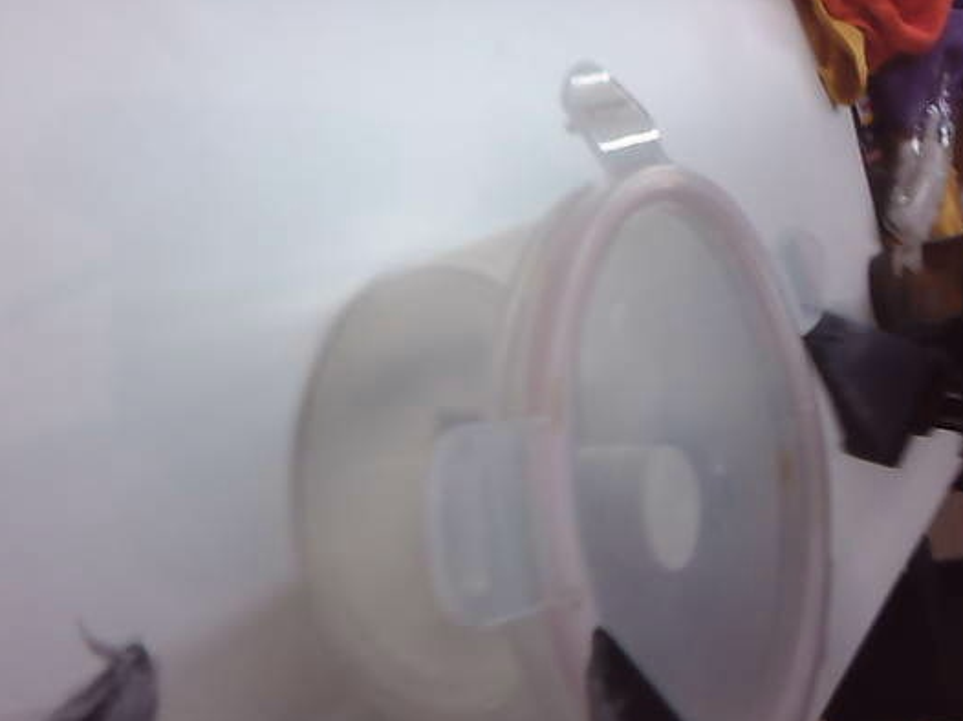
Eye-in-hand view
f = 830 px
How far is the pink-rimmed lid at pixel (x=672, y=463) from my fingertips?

about 5.7 inches

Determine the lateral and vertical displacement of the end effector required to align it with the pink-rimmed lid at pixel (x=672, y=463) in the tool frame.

right: 2.7 inches, down: 2.3 inches

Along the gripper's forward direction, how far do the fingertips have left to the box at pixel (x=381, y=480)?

about 4.7 inches

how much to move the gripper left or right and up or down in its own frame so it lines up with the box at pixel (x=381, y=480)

left: 0.4 inches, down: 2.8 inches

